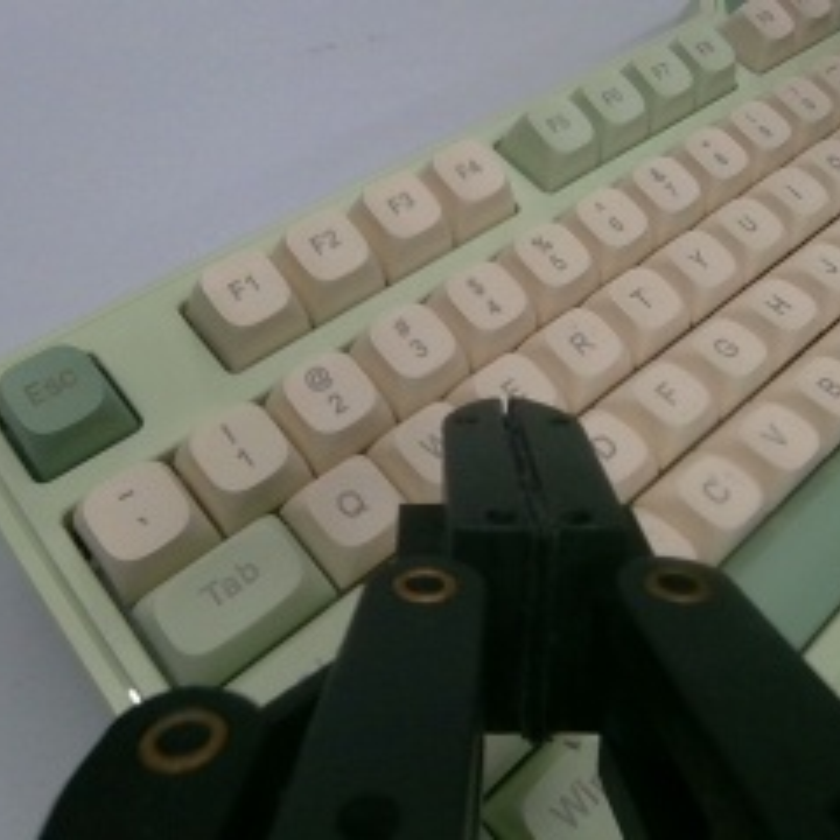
Is a small leftward camera yaw a good way to centre the dark green Esc key at (64, 407)?

yes

To centre the dark green Esc key at (64, 407), which direction would be counterproductive to pan, right or left?

right

If something struck the Tab key at (225, 589) on its right as seen in the photo, would the Tab key at (225, 589) move toward the middle or the edge of the frame?

the edge

